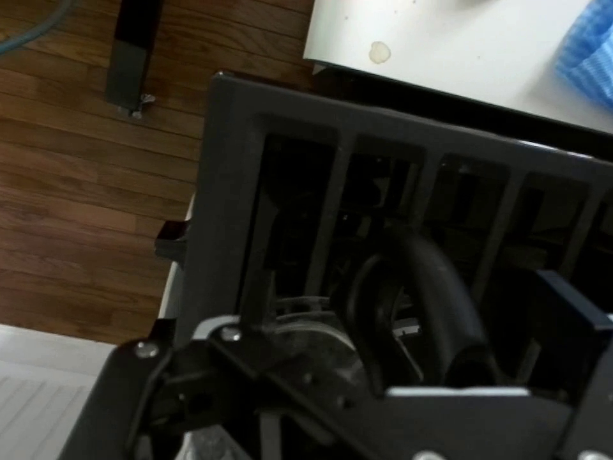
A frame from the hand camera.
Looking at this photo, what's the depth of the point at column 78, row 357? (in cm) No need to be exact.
130 centimeters

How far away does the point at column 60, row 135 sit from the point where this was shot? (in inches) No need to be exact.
47 inches

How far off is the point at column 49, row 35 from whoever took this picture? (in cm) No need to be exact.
111 centimeters

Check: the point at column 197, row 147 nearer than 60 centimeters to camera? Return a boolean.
false

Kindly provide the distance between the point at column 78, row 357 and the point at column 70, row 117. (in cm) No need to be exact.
64 centimeters

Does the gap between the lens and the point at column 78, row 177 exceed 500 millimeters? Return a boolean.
true

